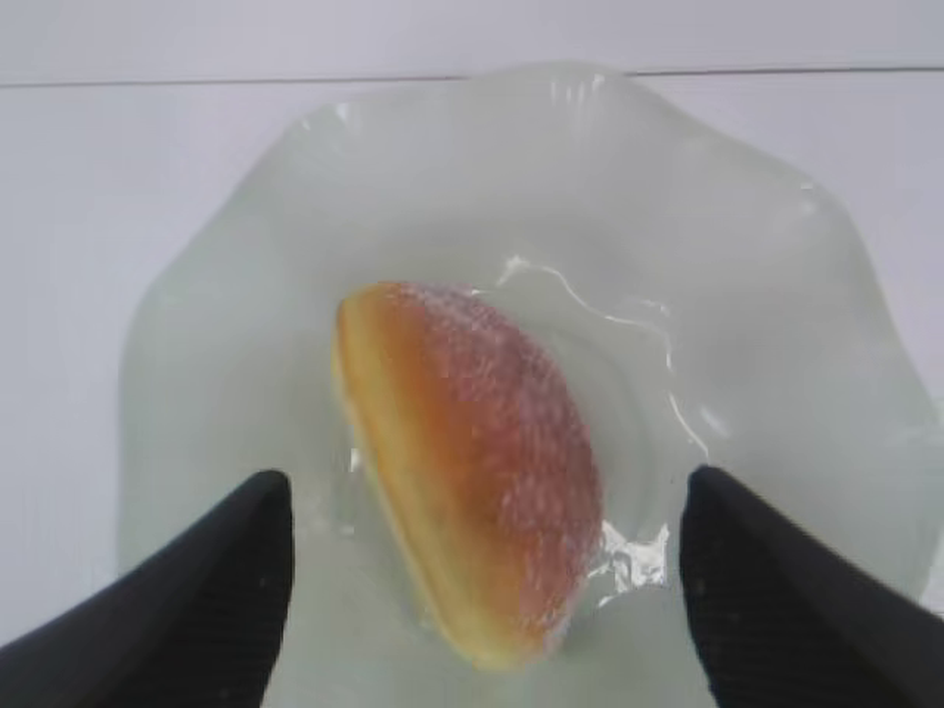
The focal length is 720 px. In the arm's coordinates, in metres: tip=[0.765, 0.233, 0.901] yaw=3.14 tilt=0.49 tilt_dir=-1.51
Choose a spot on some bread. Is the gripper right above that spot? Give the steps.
Bread: at (472, 465)
Where the gripper would land: (489, 503)
Offset right in the image ≈ -0.003 m
Offset up in the image ≈ 0.007 m
Image right, in the arm's axes = (cos(yaw), sin(yaw)) = (cos(3.14), sin(3.14)) = (-1.000, 0.002)
Image up, in the arm's axes = (-sin(yaw), cos(yaw)) = (-0.002, -1.000)
Move = offset right · image right + offset up · image up = -0.003 · (-1.000, 0.002) + 0.007 · (-0.002, -1.000) = (0.003, -0.007) m
Target = tip + move = (0.765, 0.233) + (0.003, -0.007) = (0.768, 0.226) m
Distance to move = √(0.003² + (-0.007)²) = 0.008 m
Lined up (within 0.02 m)? 0.008 < 0.02, so yes
